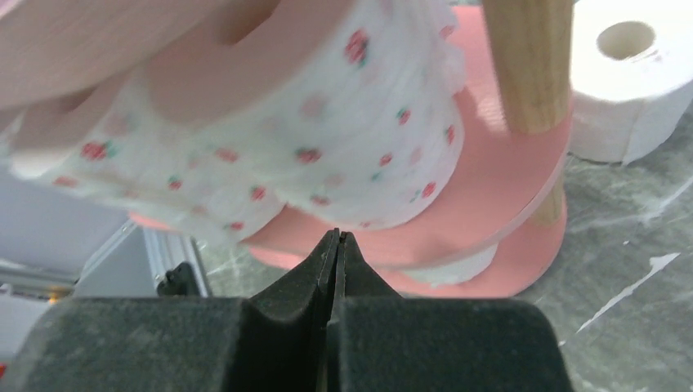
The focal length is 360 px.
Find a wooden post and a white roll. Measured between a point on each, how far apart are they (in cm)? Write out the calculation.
Wooden post: pixel (528, 24), depth: about 12.2 cm
White roll: pixel (631, 71), depth: about 25.8 cm
Offset in the image plane: about 14.7 cm
Depth offset = 25.8 - 12.2 = 13.6 cm
Straight-line distance = sqrt(offset in the image plane^2 + depth offset^2) = sqrt(14.7^2 + 13.6^2) = 20.0 cm
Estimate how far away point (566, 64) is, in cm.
14.5
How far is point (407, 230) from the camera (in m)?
0.193
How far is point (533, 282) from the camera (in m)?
0.324
